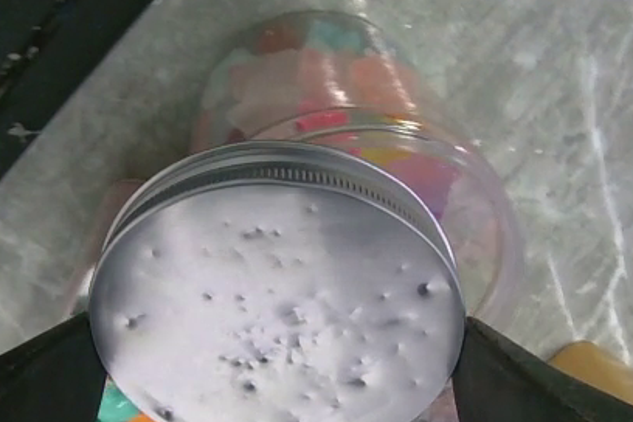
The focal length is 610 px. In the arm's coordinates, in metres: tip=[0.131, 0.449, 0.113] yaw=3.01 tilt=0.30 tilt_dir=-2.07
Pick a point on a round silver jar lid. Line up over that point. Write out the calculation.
Round silver jar lid: at (280, 311)
Going straight down, the gripper lands at: (277, 329)
Offset right in the image ~ 0.000 m
Offset up in the image ~ 0.012 m
Image right, in the arm's axes = (cos(yaw), sin(yaw)) = (cos(3.01), sin(3.01)) = (-0.991, 0.131)
Image up, in the arm's axes = (-sin(yaw), cos(yaw)) = (-0.131, -0.991)
Move = offset right * image right + offset up * image up = 0.000 * (-0.991, 0.131) + 0.012 * (-0.131, -0.991) = (-0.002, -0.012) m
New position = tip + move = (0.131, 0.449) + (-0.002, -0.012) = (0.129, 0.437) m
Distance to move = sqrt((-0.002)**2 + (-0.012)**2) = 0.012 m
Already lined up (within 0.02 m)? 0.012 < 0.02, so yes
